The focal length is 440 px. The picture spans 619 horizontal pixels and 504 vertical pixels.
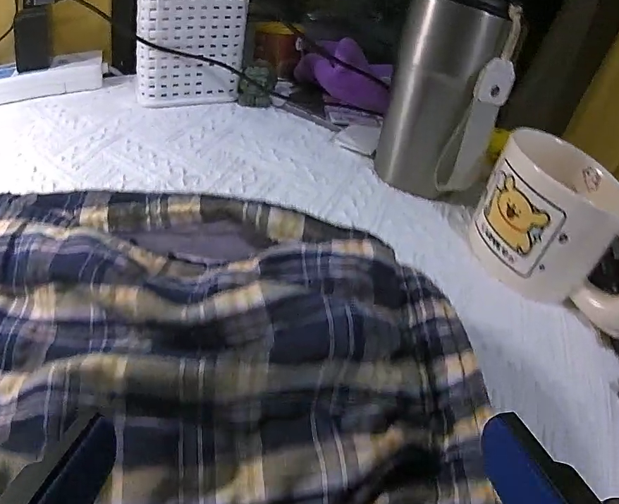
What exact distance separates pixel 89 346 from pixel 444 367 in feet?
0.453

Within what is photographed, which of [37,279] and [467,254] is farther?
[467,254]

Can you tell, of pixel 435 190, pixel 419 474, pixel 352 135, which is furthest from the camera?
pixel 352 135

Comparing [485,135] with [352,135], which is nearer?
[485,135]

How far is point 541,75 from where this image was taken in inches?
21.24

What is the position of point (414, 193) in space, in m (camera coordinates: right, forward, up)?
(0.080, 0.324, 0.045)

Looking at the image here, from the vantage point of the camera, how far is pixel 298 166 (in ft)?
1.072

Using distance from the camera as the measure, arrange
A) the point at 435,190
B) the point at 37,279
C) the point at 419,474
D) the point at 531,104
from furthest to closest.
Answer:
the point at 531,104 → the point at 435,190 → the point at 37,279 → the point at 419,474

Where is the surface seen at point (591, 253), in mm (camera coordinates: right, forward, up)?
(177, 233, 3)

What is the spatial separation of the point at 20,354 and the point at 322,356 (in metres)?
0.126

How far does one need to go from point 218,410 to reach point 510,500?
92 millimetres

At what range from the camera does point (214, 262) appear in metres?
0.186

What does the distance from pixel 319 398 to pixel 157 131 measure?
0.284m

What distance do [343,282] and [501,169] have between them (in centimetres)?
16.0

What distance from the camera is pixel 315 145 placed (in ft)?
1.176

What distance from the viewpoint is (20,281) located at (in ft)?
0.551

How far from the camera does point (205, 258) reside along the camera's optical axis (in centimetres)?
18.8

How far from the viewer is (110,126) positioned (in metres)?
0.339

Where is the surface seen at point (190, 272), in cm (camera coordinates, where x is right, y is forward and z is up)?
(-4.9, 17.4, -0.8)

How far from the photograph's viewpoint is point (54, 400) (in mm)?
123

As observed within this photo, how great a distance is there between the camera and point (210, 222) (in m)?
0.199

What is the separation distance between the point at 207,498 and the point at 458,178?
254mm

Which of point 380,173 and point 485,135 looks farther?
point 380,173
